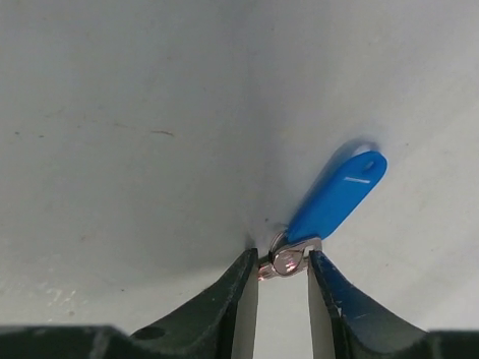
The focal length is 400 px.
Find the depth of the blue plastic tag. Measure in millimetres. Number only. 139
How much does the blue plastic tag measure along its longest side (millimetres)? Number only. 44
